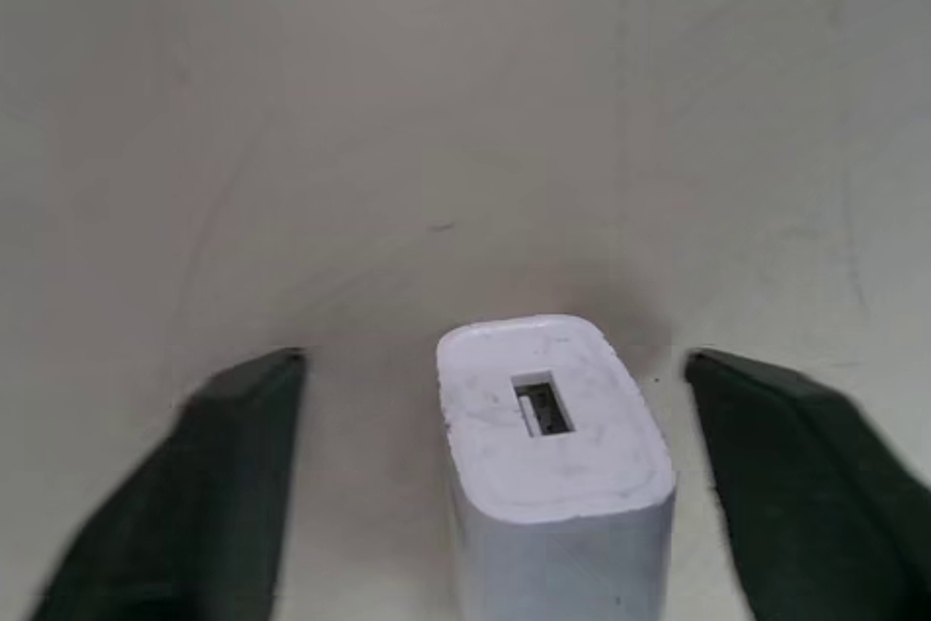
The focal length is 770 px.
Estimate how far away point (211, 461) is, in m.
0.078
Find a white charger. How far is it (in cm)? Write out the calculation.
Location: (553, 532)
Endpoints: (457, 558), (670, 536)
Size in the image = √((670 − 457)² + (558 − 536)²) = 214 px
Physical size ≈ 2.4 cm
Depth = focal length × physical size / size in the image = 770 × 2.4 / 214 = 8.6 cm
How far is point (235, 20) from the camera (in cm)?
8.2
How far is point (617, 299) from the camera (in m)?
0.105
